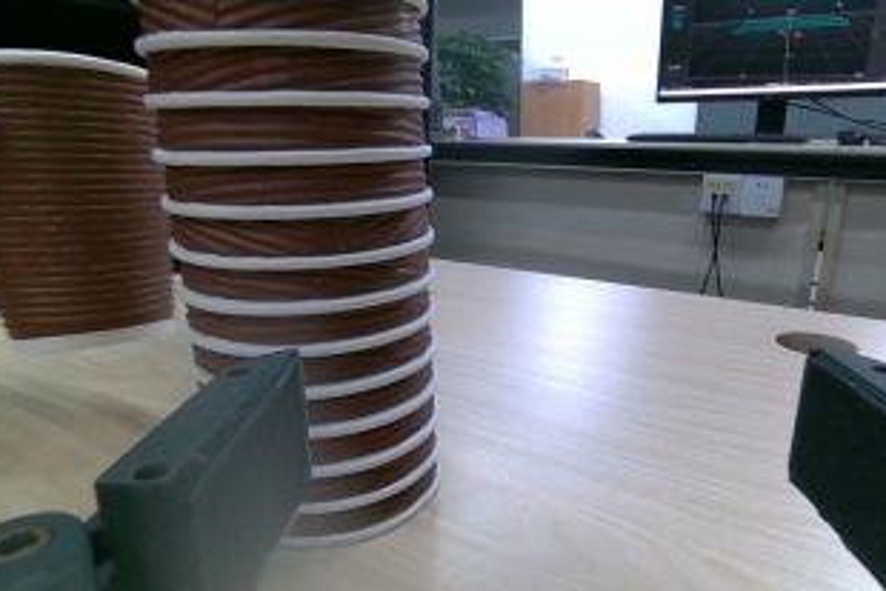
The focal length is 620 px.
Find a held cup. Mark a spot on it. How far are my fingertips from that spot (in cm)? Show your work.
Where the fingertips would meet: pixel (545, 377), depth ~ 11.2 cm
Held cup: pixel (64, 201), depth ~ 23.2 cm
Ahead = object depth - fingertip depth = 23.2 - 11.2 = 12.0 cm
Right of the fingertips ~ -17.2 cm
Down from the fingertips ~ -5.9 cm
Total distance = sqrt(ahead**2 + right**2 + down**2) = sqrt(12.0**2 + (-17.2)**2 + (-5.9)**2) = 21.8 cm
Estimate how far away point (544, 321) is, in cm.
45.8
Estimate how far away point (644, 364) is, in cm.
37.4
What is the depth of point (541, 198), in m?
1.654
